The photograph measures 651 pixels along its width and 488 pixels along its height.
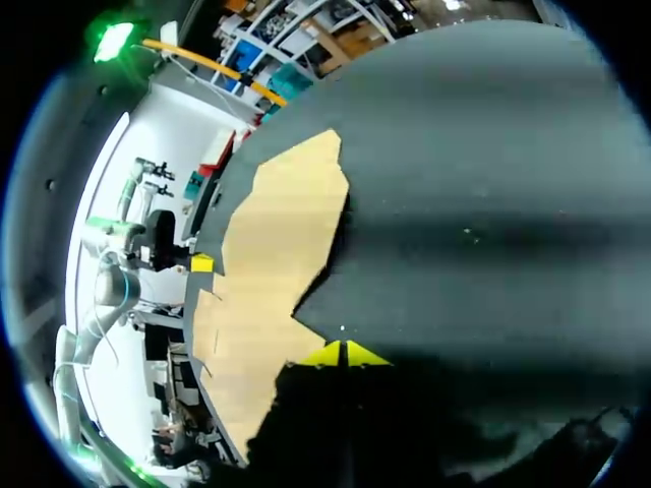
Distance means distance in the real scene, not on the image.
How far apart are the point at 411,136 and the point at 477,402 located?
0.166 m

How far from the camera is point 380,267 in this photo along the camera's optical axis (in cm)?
12.1

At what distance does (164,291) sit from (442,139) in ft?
10.646

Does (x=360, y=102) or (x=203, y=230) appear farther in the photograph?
(x=203, y=230)

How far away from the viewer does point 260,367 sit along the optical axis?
0.579 feet

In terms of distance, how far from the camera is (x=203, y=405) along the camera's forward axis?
203.3 centimetres

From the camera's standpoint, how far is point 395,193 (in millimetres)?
128

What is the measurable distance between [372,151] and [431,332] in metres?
0.136

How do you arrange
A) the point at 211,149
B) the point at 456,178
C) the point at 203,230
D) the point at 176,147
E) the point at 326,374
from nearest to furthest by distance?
1. the point at 326,374
2. the point at 456,178
3. the point at 203,230
4. the point at 211,149
5. the point at 176,147

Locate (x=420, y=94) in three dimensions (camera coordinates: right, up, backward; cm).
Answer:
(6.9, 14.5, -13.3)

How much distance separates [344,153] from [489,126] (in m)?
0.126

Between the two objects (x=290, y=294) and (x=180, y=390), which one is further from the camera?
(x=180, y=390)

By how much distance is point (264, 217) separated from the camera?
0.804ft

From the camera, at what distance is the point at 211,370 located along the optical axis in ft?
0.913

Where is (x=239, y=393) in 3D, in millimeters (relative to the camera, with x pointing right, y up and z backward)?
(-120, -158, -198)

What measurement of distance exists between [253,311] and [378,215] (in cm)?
16.1

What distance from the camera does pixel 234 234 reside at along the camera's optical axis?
1.023 feet

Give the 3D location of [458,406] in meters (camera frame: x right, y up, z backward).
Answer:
(0.054, -0.067, -0.070)

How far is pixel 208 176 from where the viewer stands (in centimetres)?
118.2

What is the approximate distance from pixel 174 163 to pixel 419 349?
3.507 meters

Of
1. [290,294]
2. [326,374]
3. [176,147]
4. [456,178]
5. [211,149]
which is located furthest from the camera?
[176,147]

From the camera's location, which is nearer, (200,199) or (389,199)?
(389,199)

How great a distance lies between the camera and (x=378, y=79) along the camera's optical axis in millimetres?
179
